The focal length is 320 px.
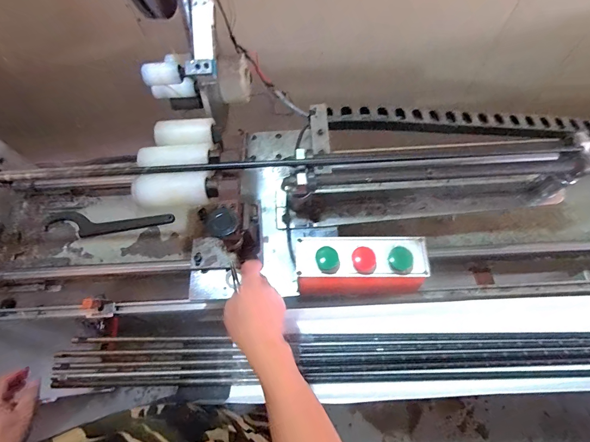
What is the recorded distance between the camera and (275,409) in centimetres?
38.2

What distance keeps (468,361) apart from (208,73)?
2.139 ft

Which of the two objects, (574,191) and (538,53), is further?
(538,53)

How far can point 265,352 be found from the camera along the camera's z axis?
1.378 feet

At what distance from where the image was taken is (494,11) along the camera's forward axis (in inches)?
40.55

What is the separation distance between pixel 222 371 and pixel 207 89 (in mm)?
559

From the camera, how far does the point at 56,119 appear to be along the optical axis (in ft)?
3.906

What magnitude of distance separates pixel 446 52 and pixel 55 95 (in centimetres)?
138.9

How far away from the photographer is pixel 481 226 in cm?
74.5

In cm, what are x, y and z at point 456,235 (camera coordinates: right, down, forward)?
(36.8, 3.3, 73.3)

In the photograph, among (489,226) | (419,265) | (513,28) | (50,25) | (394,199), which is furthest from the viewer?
(513,28)

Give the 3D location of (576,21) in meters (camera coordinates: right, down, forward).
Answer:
(0.907, -0.642, 1.034)

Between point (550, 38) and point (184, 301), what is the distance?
1411 mm

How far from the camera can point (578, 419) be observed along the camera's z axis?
3.500ft

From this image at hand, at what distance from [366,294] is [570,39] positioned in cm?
119.7

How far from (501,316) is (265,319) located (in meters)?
0.437

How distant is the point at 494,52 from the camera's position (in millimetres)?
1129

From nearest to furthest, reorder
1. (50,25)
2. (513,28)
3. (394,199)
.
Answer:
(394,199) → (50,25) → (513,28)

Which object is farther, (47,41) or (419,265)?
(47,41)

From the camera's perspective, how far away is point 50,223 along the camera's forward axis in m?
0.784

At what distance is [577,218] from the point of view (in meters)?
0.755

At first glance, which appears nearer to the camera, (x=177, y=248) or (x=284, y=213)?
(x=284, y=213)

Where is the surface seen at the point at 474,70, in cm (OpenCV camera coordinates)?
(66.5, -55.9, 119.1)
